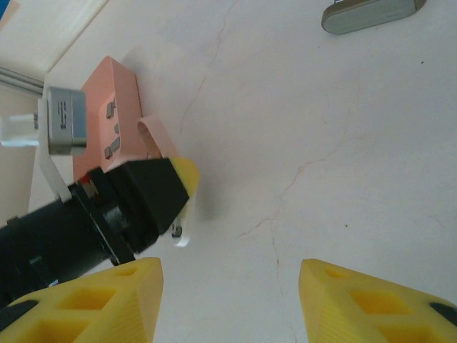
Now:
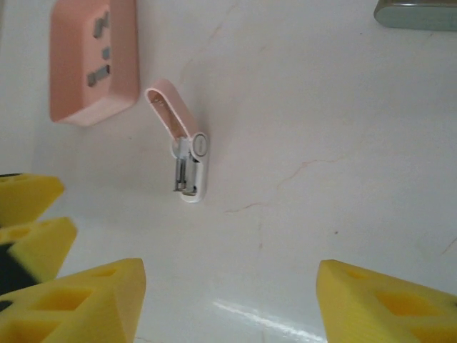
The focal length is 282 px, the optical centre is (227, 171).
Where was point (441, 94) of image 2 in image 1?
[402, 71]
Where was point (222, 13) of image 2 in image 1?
[205, 68]
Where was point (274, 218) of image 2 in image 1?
[285, 228]
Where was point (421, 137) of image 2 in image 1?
[397, 112]
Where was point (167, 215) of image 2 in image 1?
[186, 255]
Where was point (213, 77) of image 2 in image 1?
[207, 119]
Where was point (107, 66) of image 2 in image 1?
[118, 136]
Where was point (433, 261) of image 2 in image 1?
[450, 226]
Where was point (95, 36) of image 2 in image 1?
[108, 117]
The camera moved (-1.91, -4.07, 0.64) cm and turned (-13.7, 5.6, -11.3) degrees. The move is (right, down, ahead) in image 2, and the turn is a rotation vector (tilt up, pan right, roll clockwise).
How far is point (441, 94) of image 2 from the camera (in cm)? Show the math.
Same point in image 1: (402, 71)
Lens distortion: small
Corrected for the turn = (402, 71) rotated by (13.7, -5.6, 11.3) degrees = (405, 33)
Shift in y = 33 − 94 = -61 px
Pixels from centre = 33 − 171 = -138 px
Depth = (focal length × move down − pixels from centre × move ahead) ÷ shift = (282 × (-4.07) − (-138) × 0.64) ÷ (-61) = (-1147.74 − (-88.32)) ÷ (-61) = -1059.42 ÷ (-61) = 17.4 cm
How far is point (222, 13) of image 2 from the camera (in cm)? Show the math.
Same point in image 1: (205, 68)
Lens distortion: small
Corrected for the turn = (205, 68) rotated by (13.7, -5.6, 11.3) degrees = (203, -24)
Shift in y = -24 − 13 = -37 px
Pixels from centre = -24 − 171 = -195 px
Depth = (focal length × move down − pixels from centre × move ahead) ÷ shift = (282 × (-4.07) − (-195) × 0.64) ÷ (-37) = (-1147.74 − (-124.8)) ÷ (-37) = -1022.94 ÷ (-37) = 27.6 cm
